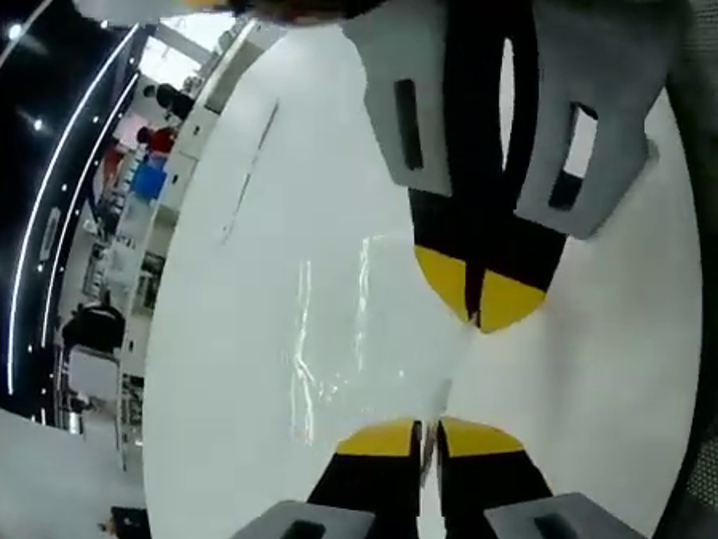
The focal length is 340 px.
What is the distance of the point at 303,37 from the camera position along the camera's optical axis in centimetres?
70.6

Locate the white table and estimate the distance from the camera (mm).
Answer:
(606, 405), 123 mm

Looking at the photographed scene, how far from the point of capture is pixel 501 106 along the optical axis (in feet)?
0.718

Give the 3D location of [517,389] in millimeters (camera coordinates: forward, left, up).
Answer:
(161, -83, -66)

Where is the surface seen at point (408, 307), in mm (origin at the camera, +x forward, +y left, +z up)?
(231, -34, -26)

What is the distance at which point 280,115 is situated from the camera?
0.558 m

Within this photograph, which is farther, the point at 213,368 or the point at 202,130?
the point at 202,130

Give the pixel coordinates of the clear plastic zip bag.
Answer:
(359,333)

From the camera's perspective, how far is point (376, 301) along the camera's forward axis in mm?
255

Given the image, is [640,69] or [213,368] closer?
[640,69]

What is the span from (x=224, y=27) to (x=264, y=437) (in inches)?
209.14

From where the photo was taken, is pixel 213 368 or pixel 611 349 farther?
pixel 213 368

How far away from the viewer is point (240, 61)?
229.1 centimetres

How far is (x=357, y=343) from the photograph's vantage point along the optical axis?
25.7 centimetres

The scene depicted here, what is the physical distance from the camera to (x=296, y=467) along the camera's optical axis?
27.3 centimetres

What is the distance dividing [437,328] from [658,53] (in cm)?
19.3

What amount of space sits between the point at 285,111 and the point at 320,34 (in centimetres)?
24.2

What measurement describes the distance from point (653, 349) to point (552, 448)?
0.073 meters

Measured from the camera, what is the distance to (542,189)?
2.98 inches
